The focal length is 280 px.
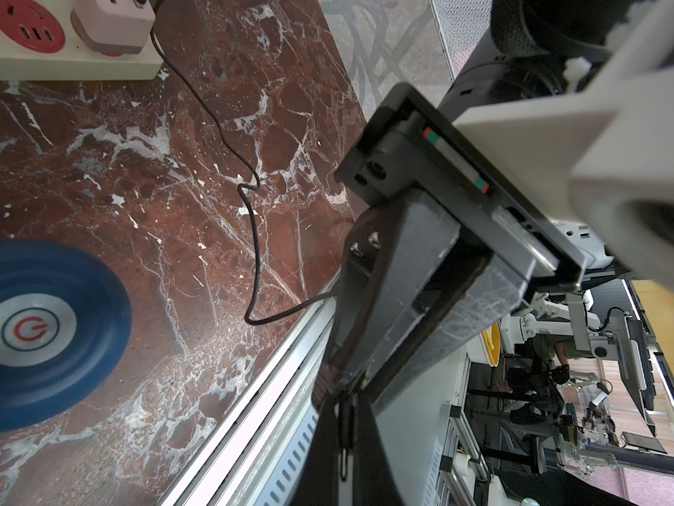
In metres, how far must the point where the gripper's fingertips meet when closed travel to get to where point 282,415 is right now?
0.30

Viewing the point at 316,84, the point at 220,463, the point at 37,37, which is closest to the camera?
the point at 37,37

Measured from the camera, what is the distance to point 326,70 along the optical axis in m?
0.55

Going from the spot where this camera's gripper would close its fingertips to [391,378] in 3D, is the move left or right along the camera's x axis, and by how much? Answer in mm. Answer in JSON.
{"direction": "right", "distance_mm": 18}

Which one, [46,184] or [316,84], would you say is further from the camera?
[316,84]

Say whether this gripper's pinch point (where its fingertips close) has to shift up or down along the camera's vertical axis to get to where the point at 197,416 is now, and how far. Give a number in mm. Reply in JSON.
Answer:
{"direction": "down", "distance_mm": 100}

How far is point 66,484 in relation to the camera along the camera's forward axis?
207 mm

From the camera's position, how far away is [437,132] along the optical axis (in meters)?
0.10

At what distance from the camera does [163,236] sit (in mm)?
281

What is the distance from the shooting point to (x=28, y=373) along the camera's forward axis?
126 millimetres

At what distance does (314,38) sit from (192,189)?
400mm

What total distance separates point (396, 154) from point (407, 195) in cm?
1.3

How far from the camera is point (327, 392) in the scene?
10.0cm

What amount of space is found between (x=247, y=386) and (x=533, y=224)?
0.32 metres

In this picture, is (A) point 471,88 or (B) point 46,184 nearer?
(A) point 471,88

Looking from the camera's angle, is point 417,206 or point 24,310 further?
point 24,310

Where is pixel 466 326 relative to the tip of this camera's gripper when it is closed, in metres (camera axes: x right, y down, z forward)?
(0.044, -0.026, 0.003)

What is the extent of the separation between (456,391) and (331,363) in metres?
0.84

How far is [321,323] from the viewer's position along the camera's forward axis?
1.402ft

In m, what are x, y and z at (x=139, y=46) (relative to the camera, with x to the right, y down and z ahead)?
(-0.169, -0.165, 0.243)

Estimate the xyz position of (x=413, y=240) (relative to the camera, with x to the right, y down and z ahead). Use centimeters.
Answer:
(2.5, -0.4, 9.3)

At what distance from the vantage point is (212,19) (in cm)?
36.4

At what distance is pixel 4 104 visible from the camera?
21.2cm

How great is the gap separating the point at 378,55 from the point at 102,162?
0.59 metres

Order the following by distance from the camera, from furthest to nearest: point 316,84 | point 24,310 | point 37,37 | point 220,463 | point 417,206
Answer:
point 316,84, point 220,463, point 37,37, point 24,310, point 417,206

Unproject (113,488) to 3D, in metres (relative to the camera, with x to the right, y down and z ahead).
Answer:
(-0.176, 0.174, 0.225)

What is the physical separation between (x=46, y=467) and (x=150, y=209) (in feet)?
0.65
